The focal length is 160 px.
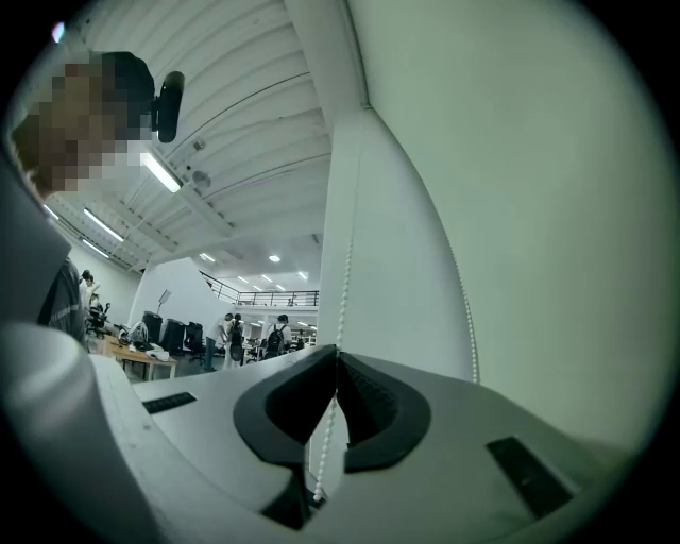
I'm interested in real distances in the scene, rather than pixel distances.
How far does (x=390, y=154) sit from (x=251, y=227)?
7.079 ft

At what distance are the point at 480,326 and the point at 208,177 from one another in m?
1.81

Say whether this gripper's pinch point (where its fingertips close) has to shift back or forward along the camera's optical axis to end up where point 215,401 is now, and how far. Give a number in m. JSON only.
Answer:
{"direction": "back", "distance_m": 0.063}

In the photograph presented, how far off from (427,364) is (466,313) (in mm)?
86

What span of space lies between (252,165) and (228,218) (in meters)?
1.00

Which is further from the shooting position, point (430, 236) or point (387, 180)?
point (387, 180)

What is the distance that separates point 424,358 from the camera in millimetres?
174

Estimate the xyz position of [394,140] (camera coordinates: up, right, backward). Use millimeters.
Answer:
(439, 199, -434)

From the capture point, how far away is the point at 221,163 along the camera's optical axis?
4.060ft

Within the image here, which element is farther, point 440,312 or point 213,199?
point 213,199

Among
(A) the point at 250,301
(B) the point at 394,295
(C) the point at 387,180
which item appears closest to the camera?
(B) the point at 394,295

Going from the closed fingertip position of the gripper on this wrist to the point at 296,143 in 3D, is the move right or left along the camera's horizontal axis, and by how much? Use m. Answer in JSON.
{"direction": "left", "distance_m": 0.333}

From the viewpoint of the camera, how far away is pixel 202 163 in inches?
46.73

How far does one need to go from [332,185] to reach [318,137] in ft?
3.92

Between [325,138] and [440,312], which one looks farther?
[325,138]

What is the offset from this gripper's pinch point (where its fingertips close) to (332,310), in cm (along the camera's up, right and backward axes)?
(-0.8, 0.1, -13.4)

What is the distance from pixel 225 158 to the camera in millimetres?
1206

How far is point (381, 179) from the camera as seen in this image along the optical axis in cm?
35.2

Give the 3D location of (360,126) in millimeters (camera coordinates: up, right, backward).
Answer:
(621, 108, -549)

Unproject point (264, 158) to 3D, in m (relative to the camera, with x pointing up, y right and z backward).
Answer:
(1.071, -0.684, -1.271)

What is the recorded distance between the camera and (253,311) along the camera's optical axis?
508.6 cm

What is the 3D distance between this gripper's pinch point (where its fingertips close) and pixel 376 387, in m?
0.05

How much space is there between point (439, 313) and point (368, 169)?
38.3cm

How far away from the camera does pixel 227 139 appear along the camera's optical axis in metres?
1.04

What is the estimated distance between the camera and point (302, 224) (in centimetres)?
190.1

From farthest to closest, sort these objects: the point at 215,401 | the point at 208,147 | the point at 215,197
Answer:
the point at 215,197
the point at 208,147
the point at 215,401

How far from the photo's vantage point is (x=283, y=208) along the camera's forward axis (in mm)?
1871
